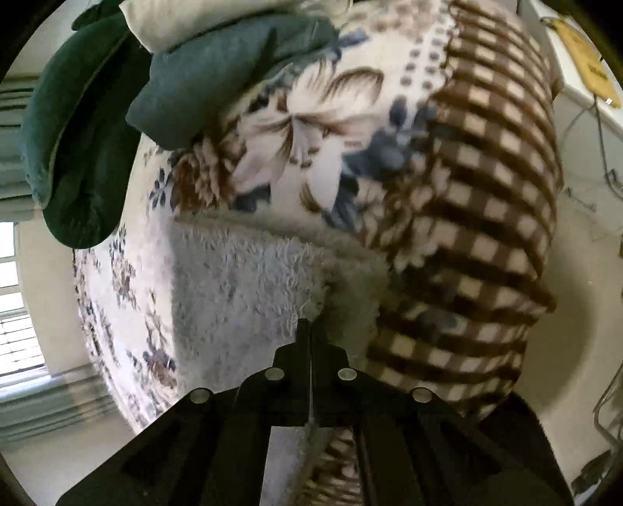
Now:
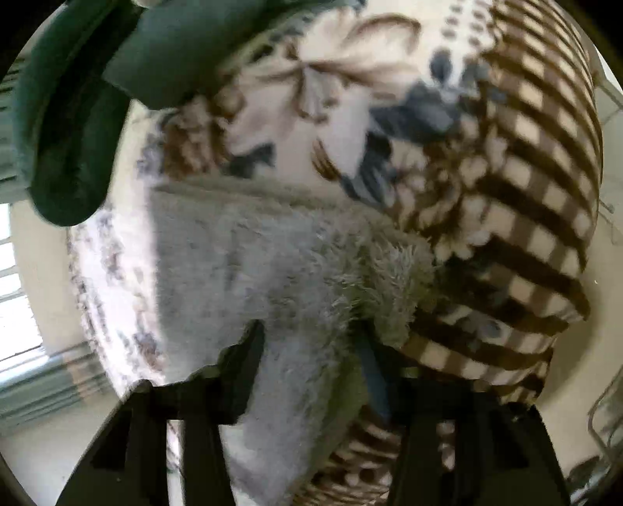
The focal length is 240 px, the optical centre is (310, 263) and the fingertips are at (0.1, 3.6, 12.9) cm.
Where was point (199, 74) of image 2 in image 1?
[206, 119]
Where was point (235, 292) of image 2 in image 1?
[235, 304]
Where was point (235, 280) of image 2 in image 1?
[236, 295]
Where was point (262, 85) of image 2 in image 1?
[259, 133]
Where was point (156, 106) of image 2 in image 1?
[170, 147]
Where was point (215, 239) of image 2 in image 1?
[223, 262]
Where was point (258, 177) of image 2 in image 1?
[258, 212]
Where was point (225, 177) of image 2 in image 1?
[232, 211]
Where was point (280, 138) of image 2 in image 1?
[274, 179]
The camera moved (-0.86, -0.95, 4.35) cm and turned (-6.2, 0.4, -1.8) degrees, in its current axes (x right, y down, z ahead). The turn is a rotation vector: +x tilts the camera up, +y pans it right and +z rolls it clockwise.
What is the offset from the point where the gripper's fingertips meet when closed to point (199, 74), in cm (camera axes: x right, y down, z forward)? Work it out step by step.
Match in image 1: (206, 119)
Lens distortion: too large to triangulate
Depth ≈ 16.8 cm
Right of the camera ≈ -11.3 cm
Down from the camera ≈ -19.3 cm
From the fingertips = (right, down, depth) - fingertips = (-11.3, -19.3, 16.8) - (0.1, 3.6, 12.9) = (-11.4, -22.9, 3.9) cm
Would the fingertips close on that exact spot? no
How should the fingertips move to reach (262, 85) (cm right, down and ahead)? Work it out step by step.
Match in image 1: (259, 133)
Lens distortion: too large to triangulate
Depth ≈ 14.9 cm
Right of the camera ≈ -3.8 cm
Down from the camera ≈ -14.2 cm
From the fingertips = (right, down, depth) - fingertips = (-3.8, -14.2, 14.9) - (0.1, 3.6, 12.9) = (-3.9, -17.8, 2.0) cm
Would the fingertips close on that exact spot? no
